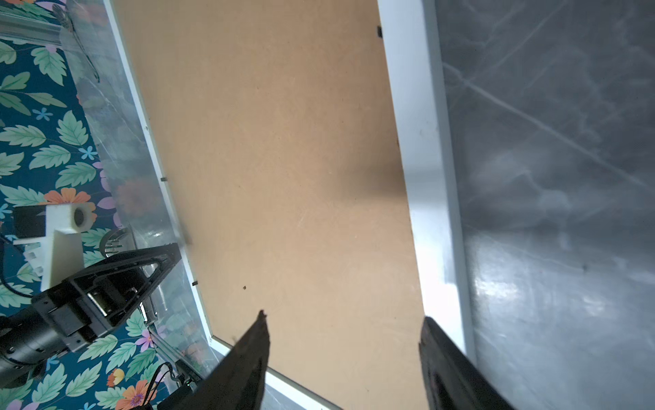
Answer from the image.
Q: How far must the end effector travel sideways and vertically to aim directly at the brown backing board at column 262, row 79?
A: Left: 2.1 inches; up: 3.4 inches.
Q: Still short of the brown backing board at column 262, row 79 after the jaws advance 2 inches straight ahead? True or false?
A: True.
